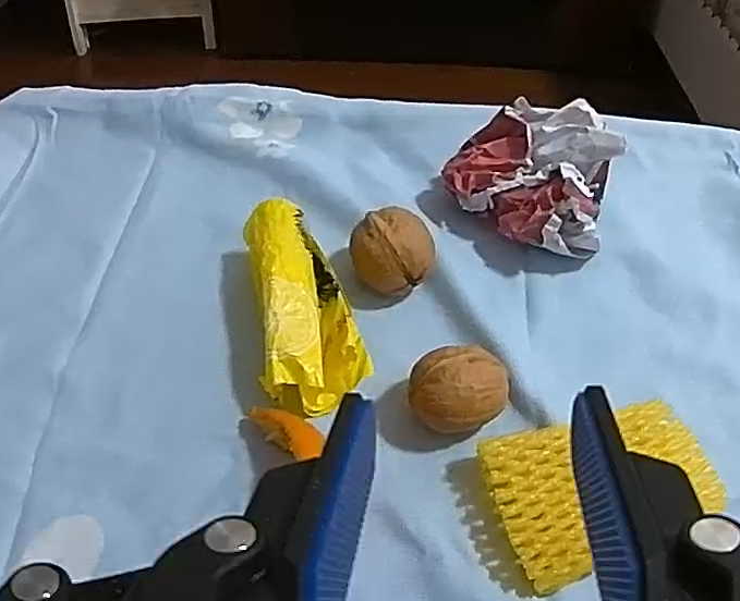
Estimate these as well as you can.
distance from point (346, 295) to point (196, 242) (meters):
0.082
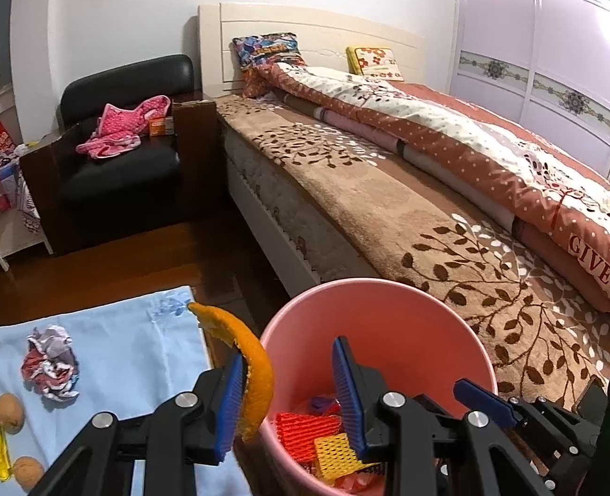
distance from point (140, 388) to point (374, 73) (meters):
2.039
